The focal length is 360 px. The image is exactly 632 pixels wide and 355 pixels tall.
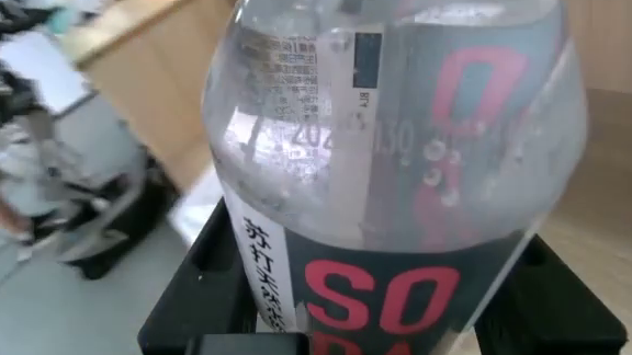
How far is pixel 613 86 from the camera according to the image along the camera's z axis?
1.347 ft

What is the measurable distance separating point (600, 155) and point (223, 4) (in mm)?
760

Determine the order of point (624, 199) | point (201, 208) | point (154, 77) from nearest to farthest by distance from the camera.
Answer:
1. point (624, 199)
2. point (201, 208)
3. point (154, 77)

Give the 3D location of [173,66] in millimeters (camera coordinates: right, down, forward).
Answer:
(-313, -246, 795)

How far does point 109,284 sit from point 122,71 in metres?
1.344

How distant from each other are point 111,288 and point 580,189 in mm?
1878

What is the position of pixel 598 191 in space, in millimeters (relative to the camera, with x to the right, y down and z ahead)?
(283, 14, 351)

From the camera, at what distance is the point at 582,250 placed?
1.044 feet

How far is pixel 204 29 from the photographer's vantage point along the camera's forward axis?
803 millimetres

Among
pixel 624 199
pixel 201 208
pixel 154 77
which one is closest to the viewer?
pixel 624 199

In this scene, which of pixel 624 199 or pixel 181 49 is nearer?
pixel 624 199

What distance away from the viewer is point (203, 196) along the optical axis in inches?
19.05

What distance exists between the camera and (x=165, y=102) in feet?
2.663

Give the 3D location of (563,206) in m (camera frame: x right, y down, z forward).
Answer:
(0.249, 0.029, 0.355)

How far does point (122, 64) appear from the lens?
739mm

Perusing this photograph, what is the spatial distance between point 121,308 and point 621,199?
1.763 metres

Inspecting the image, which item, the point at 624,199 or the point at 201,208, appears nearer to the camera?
the point at 624,199

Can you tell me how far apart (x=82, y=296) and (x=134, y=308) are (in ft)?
1.321

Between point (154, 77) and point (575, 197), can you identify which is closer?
point (575, 197)

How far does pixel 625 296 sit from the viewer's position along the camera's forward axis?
0.281m

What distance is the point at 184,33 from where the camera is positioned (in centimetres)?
78.4

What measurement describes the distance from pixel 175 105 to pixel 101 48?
6.98 inches

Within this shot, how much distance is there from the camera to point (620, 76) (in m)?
0.399
